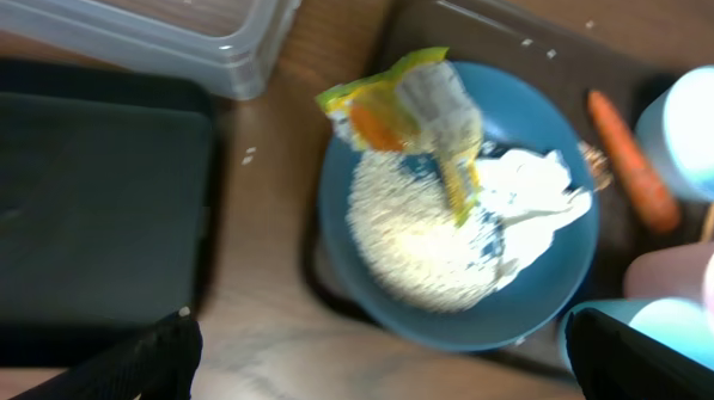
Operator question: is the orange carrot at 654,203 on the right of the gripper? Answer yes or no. yes
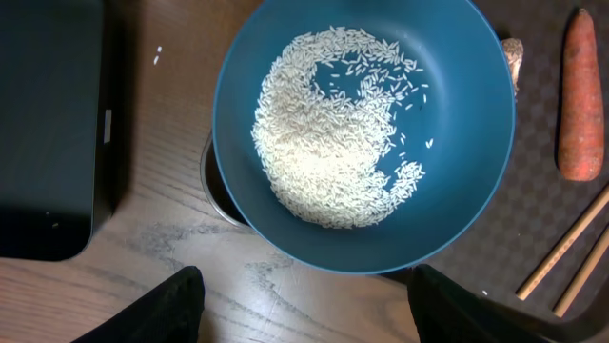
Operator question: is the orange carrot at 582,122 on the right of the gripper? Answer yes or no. yes
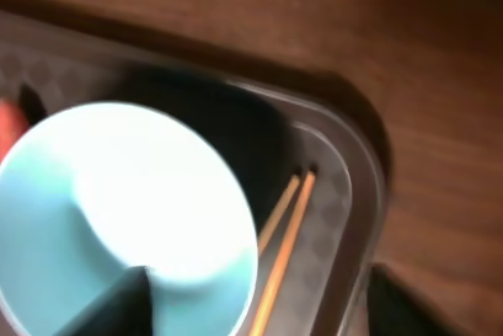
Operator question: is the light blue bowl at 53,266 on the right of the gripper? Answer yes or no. no
